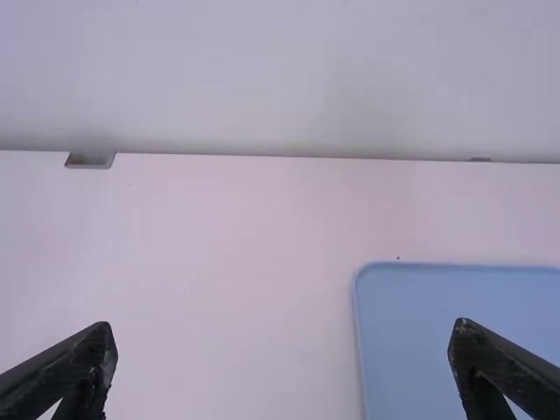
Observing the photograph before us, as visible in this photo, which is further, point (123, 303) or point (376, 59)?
point (376, 59)

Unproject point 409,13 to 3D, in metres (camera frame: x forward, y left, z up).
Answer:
(0.361, -0.136, 0.213)

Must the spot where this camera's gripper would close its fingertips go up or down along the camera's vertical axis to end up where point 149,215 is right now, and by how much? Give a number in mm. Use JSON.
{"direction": "up", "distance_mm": 33}

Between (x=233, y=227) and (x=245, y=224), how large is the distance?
0.052 feet

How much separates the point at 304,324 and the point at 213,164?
0.26 meters

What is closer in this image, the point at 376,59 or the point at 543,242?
the point at 376,59

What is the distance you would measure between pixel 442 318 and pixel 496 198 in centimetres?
21.0

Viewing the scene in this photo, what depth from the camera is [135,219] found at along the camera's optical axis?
0.43 meters

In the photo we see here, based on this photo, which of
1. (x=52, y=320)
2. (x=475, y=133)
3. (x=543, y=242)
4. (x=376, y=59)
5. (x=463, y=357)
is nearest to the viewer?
(x=463, y=357)

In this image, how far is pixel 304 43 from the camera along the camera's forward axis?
0.39 metres

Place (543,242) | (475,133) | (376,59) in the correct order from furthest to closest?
(475,133) → (543,242) → (376,59)

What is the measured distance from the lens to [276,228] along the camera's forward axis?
42.8 cm

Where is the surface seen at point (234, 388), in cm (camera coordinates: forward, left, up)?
(32.3, 4.5, -16.5)

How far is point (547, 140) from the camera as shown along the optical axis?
0.50 meters

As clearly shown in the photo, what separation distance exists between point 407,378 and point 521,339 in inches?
5.32

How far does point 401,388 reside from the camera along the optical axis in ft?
1.07

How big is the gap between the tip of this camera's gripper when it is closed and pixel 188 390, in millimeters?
275

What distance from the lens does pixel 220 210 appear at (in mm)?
440

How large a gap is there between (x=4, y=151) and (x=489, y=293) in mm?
662

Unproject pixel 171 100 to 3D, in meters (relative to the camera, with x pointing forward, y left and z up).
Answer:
(0.448, 0.143, 0.149)

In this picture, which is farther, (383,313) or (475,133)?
(475,133)

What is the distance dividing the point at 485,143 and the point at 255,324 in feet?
1.39

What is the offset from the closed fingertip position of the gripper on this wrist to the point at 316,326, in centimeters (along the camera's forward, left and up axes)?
(26.5, -3.6, -8.3)

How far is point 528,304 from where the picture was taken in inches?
14.97

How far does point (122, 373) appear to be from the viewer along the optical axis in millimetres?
326

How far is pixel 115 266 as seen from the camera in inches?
15.34

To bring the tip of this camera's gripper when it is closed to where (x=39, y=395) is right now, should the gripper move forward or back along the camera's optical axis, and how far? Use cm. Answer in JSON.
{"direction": "back", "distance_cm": 2.8}
